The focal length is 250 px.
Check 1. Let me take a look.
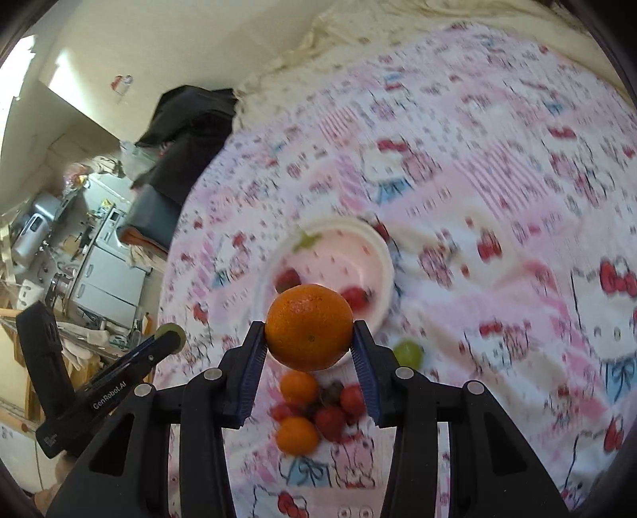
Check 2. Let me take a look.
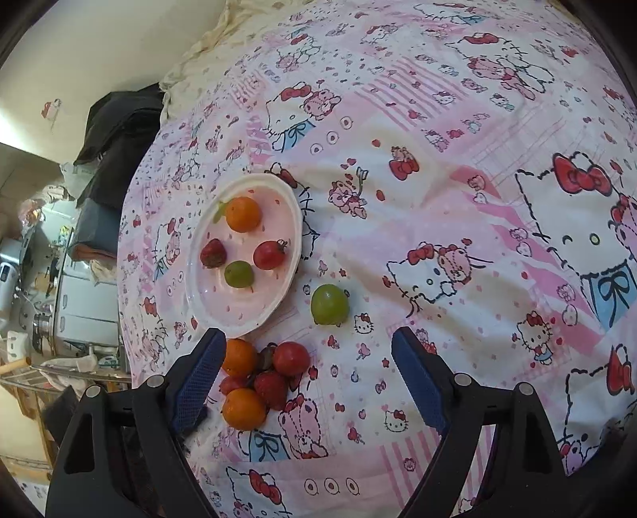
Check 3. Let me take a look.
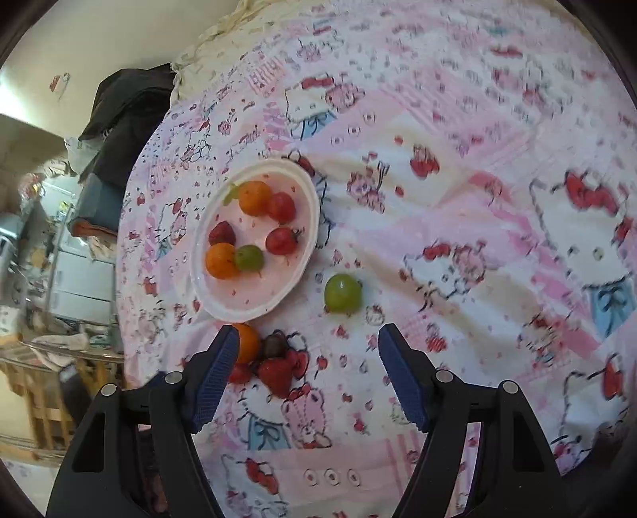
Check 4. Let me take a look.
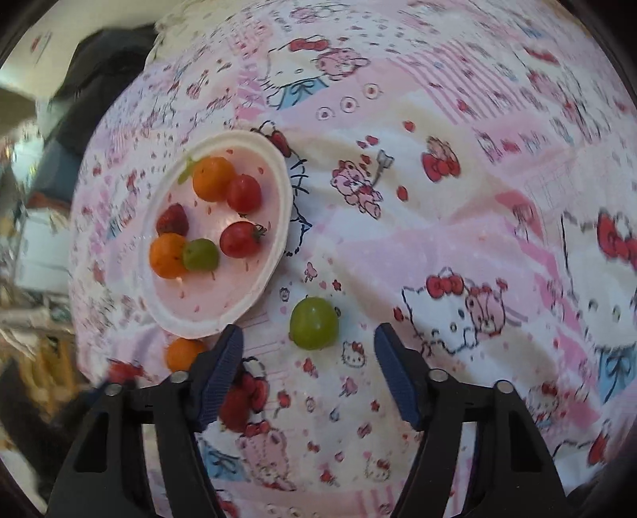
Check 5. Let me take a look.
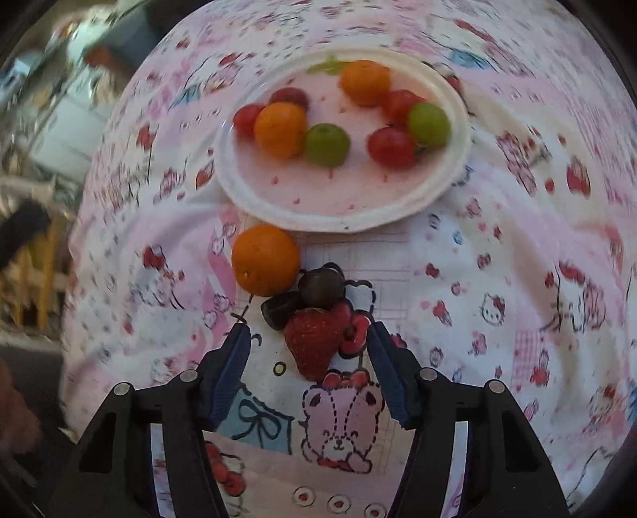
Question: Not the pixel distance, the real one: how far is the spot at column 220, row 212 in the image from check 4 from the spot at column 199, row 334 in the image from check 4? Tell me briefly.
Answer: roughly 0.116 m

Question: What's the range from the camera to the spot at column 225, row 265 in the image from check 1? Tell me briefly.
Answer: Looks like 0.429 m.

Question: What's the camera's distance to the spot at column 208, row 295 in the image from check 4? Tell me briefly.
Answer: I'd say 0.211 m.

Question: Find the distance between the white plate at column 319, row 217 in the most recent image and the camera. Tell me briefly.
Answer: I'd estimate 0.144 m.

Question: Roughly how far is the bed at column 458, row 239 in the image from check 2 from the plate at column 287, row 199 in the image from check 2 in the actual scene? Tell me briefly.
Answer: It's about 0.172 m.

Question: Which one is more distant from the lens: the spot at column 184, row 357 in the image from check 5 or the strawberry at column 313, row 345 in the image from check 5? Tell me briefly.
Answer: It's the spot at column 184, row 357 in the image from check 5.

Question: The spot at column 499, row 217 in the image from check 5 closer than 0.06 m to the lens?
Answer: no

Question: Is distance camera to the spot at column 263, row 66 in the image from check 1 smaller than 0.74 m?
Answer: no

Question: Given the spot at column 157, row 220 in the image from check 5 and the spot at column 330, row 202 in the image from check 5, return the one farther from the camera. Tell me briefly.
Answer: The spot at column 157, row 220 in the image from check 5, by depth.

